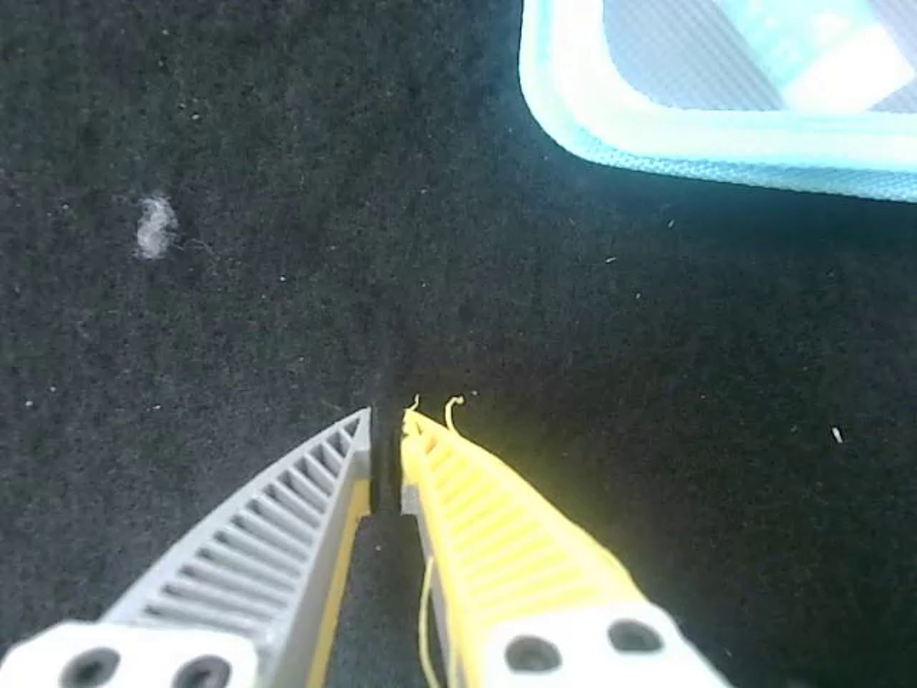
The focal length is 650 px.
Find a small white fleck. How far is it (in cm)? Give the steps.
Position in the image: (152, 224)
Opposite edges: (153, 260), (161, 195)
Size in pixels = √((161 - 153)² + (260 - 195)²) = 65 px
Actual size ≈ 1.9 cm
Distance from the camera = focal length × actual size / size in pixels = 650 × 1.9 / 65 = 19.0 cm
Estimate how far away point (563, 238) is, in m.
0.166
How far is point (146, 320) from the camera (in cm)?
18.1
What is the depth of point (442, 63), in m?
0.182
